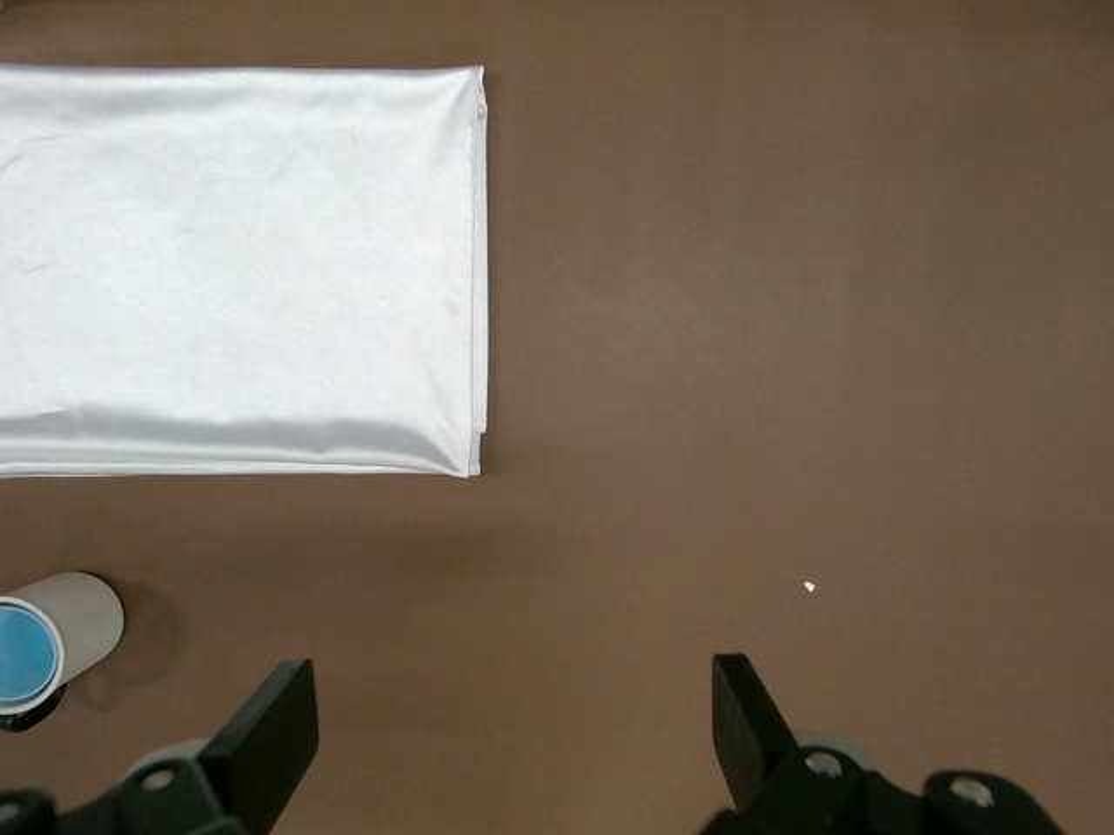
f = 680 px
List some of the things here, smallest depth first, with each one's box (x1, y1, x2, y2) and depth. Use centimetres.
white mug: [0, 572, 124, 717], 52.5 cm
white folded cloth: [0, 66, 487, 477], 58.8 cm

